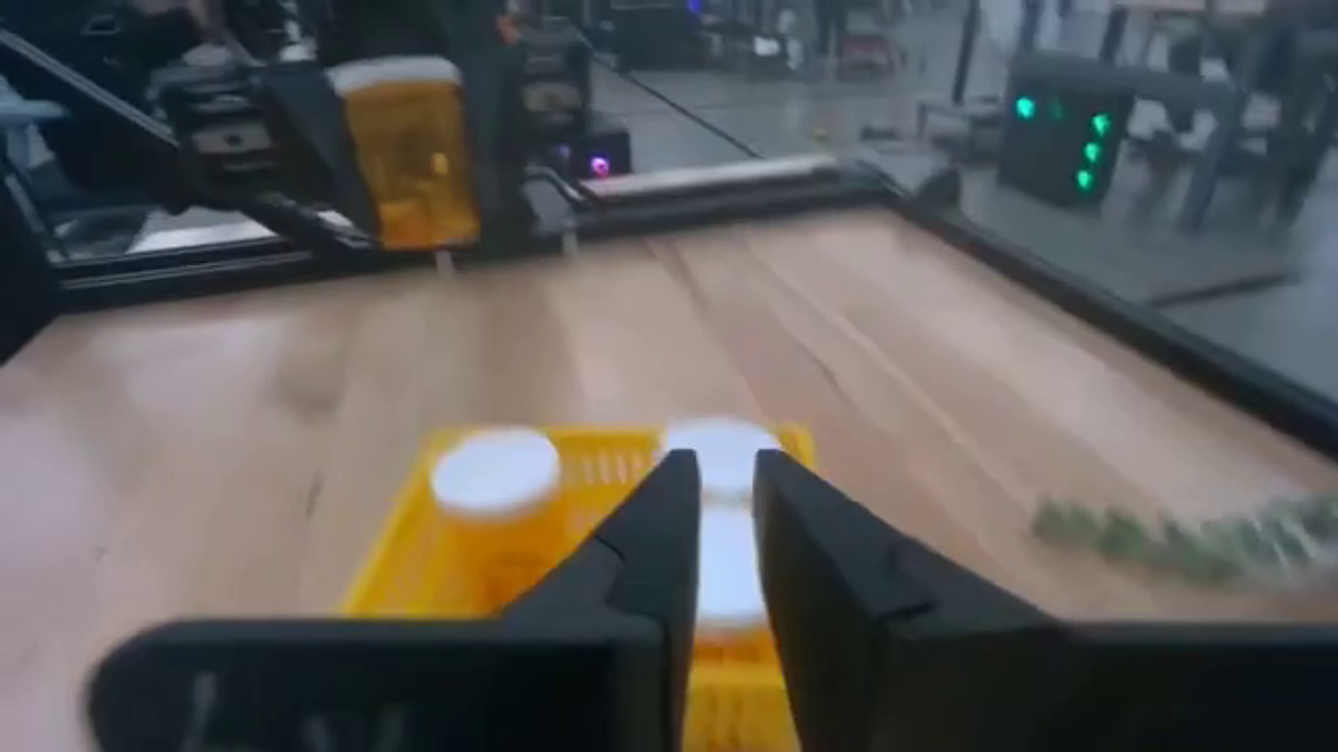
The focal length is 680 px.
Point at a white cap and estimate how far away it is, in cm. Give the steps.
Position in the image: (498, 471)
Opposite edges: (431, 472), (559, 472)
Size in the image = 559 - 431 = 128 px
Actual size ≈ 4.5 cm
Distance from the camera = focal length × actual size / size in the image = 680 × 4.5 / 128 = 23.9 cm
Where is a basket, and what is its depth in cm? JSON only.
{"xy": [410, 583], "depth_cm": 22.9}
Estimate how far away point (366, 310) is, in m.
0.511
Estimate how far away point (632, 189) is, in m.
0.686
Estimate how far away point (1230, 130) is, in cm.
280.5
